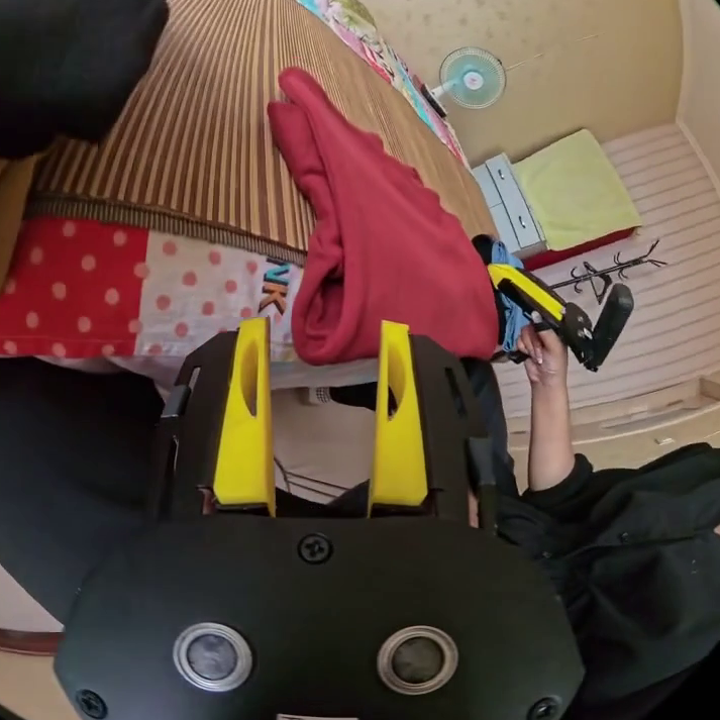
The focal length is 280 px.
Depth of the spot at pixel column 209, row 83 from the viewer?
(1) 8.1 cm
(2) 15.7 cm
(2)
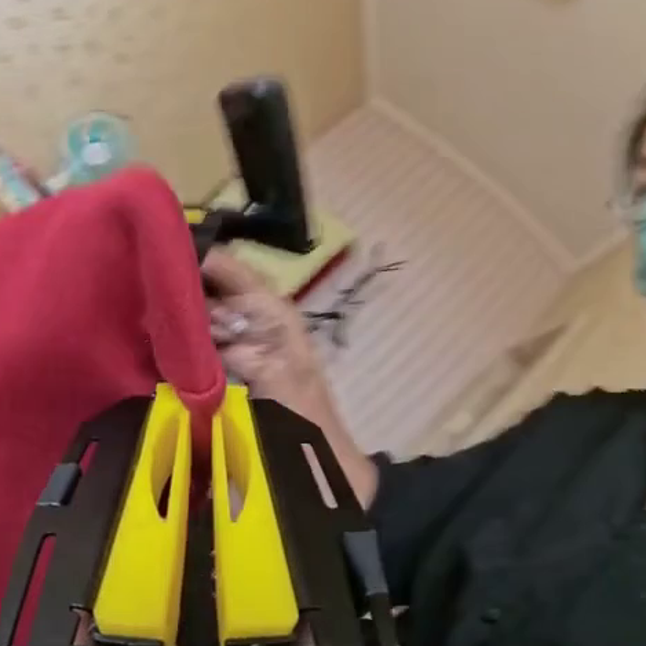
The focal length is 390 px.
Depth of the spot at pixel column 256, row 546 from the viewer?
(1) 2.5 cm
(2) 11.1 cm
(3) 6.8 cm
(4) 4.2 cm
(3)
